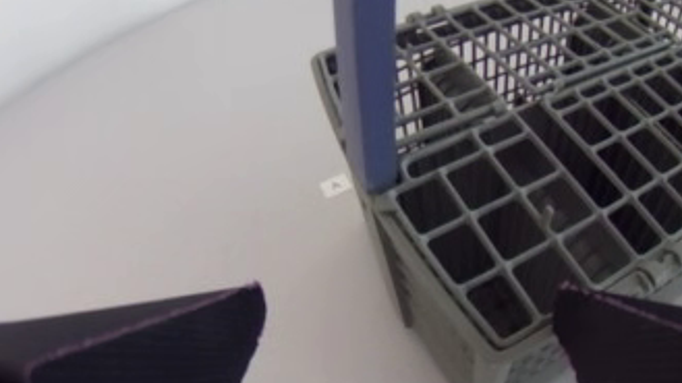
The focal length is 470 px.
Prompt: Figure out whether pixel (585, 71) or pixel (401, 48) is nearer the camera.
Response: pixel (585, 71)

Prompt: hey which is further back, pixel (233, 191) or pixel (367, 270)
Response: pixel (233, 191)

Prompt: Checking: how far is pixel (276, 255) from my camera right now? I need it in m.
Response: 0.284

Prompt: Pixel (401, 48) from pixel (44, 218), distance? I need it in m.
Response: 0.344

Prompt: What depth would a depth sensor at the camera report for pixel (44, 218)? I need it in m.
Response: 0.354

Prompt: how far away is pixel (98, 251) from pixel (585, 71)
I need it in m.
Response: 0.330

